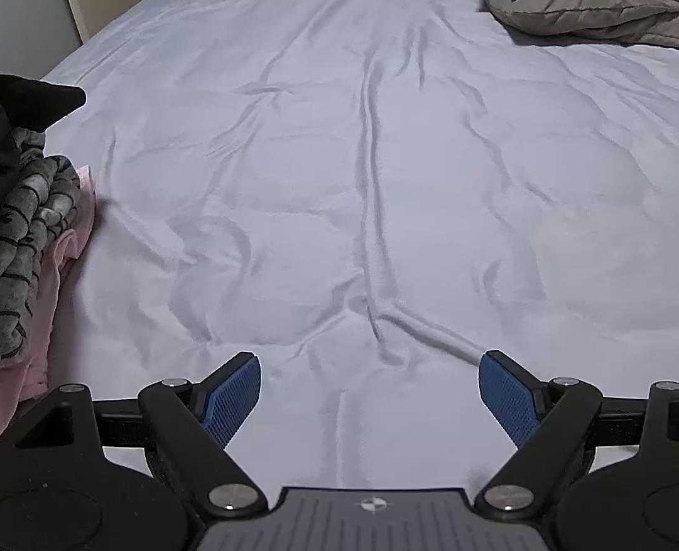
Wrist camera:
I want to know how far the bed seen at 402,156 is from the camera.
15.0 in
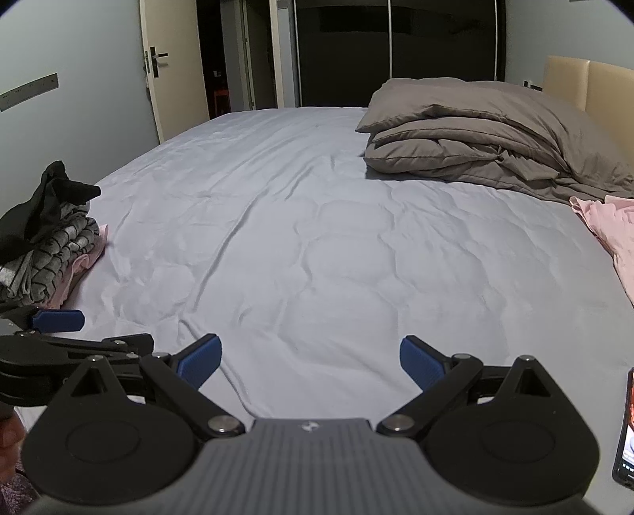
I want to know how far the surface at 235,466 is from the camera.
1.7 in
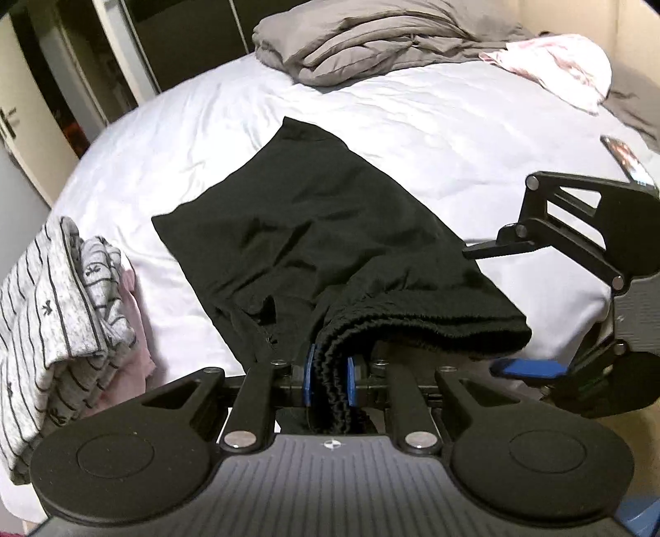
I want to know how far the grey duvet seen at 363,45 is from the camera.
25.2 in
